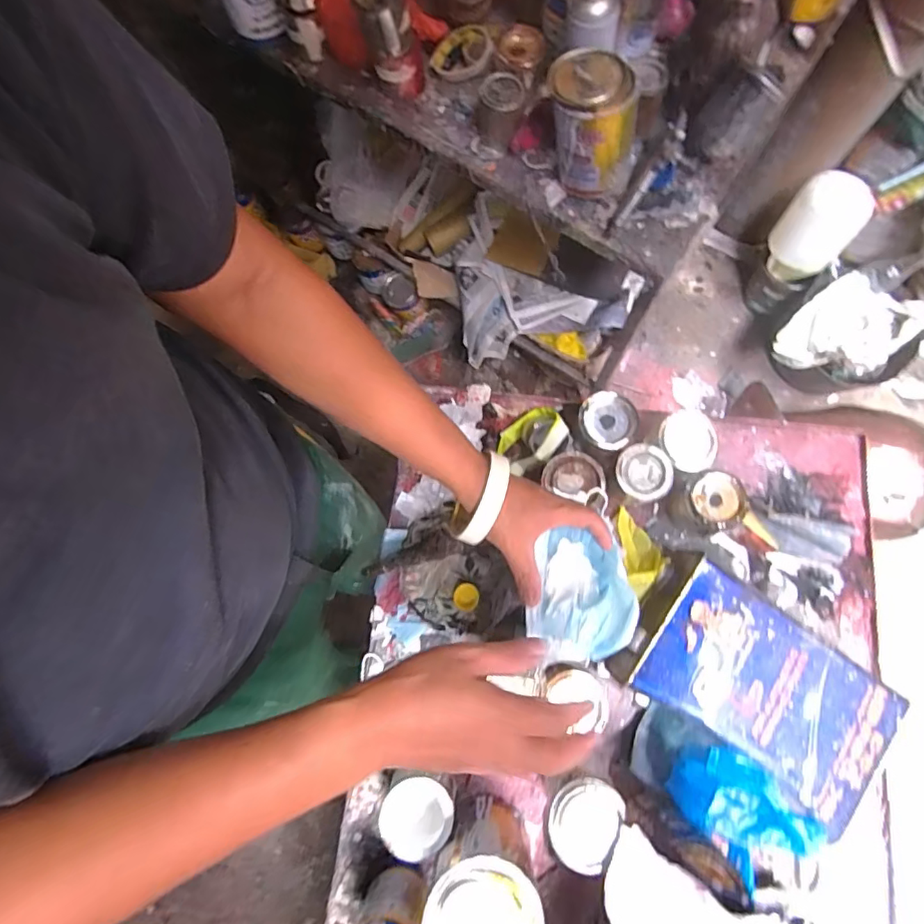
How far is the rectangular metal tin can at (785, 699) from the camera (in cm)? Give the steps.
Endpoints: (662, 618), (874, 778)
Physical span ≈ 28.3 cm
Span in pixels = √((874 - 662)² + (778 - 618)²) = 266 px
Focal length ≈ 530 px
Depth = focal length · physical span / span in pixels = 530 · 28.3 / 266 = 56.4 cm
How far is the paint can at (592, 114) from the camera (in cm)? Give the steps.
Endpoints: (578, 49), (597, 197)
Physical span ≈ 20.2 cm
Span in pixels = √((597 - 578)² + (197 - 49)²) = 149 px
Depth = focal length · physical span / span in pixels = 530 · 20.2 / 149 = 71.9 cm
